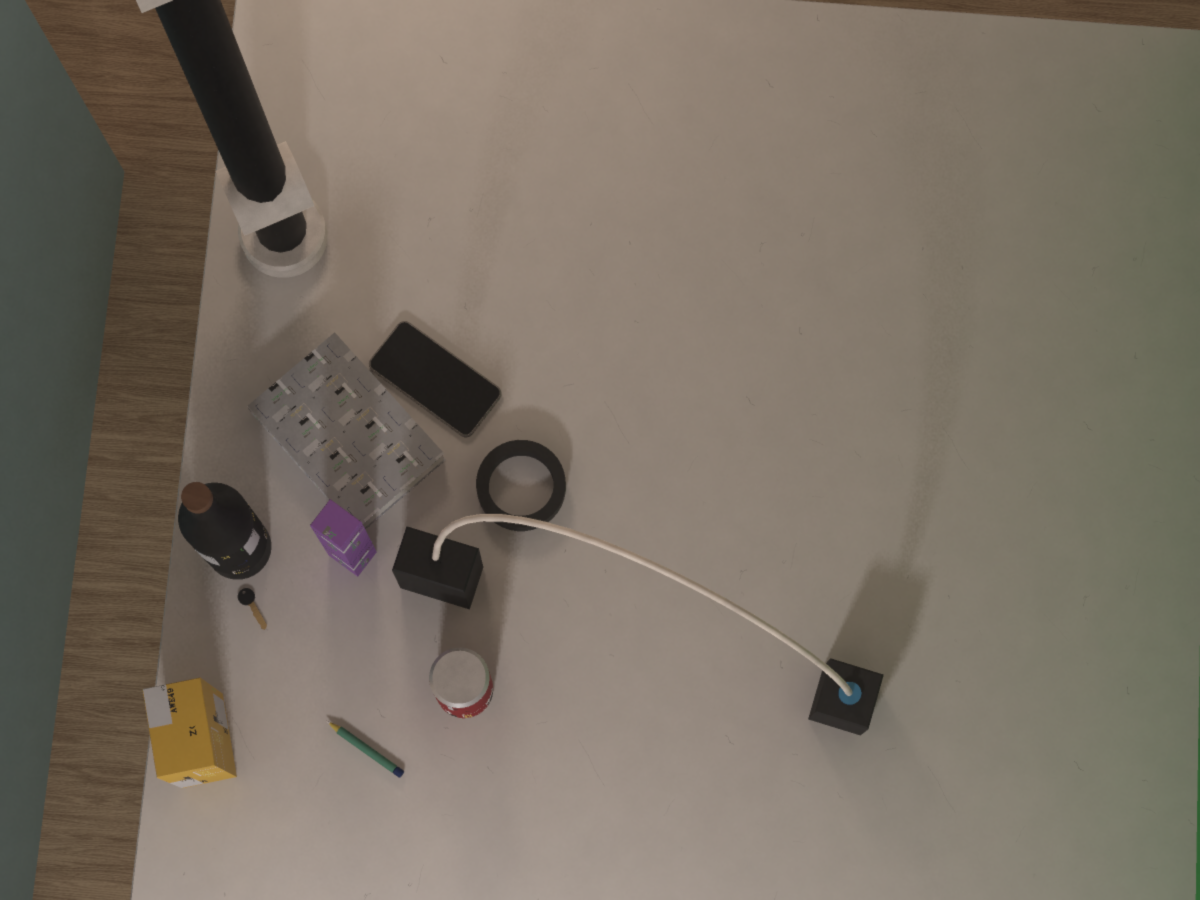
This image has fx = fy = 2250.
the pen seen at (x=367, y=750) depth from viewpoint: 2.54 meters.
est. distance the key seen at (x=249, y=601) to the phone seen at (x=435, y=379): 0.34 meters.
depth to the key seen at (x=249, y=601): 2.58 meters.
